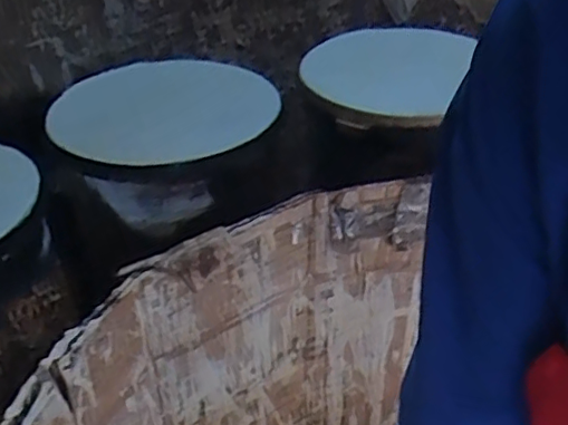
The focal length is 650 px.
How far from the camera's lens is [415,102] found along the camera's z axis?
1507 mm

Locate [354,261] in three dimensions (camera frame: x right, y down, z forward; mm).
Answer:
(126, 88, 1164)

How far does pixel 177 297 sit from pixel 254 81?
0.484 metres

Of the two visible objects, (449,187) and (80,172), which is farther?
(80,172)

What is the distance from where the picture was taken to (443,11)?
1.510 meters

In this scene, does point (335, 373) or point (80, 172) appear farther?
point (335, 373)

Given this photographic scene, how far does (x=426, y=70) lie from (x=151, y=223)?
805 mm

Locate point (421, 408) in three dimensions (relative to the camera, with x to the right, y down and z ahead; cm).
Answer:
(7.3, 10.5, 34.5)

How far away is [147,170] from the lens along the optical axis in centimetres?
99.7

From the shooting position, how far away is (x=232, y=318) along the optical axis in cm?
107.8

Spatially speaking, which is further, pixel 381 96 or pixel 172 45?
pixel 172 45

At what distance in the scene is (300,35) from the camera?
5.690 ft

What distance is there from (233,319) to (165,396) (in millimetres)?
169

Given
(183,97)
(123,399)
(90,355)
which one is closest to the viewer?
(90,355)

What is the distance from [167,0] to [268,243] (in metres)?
1.023

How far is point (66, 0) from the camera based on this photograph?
150.6 centimetres

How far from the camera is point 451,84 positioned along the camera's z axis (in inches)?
61.43

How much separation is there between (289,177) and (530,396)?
1.135m

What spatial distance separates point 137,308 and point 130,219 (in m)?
0.217

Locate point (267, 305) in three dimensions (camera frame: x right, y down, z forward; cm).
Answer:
(-2.9, 15.9, 111.7)

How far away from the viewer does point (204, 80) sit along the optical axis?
1.278 meters

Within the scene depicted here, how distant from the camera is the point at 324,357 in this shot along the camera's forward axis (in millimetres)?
1303

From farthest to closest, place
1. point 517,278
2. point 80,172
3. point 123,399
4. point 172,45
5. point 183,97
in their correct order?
point 172,45 > point 183,97 > point 80,172 > point 123,399 > point 517,278
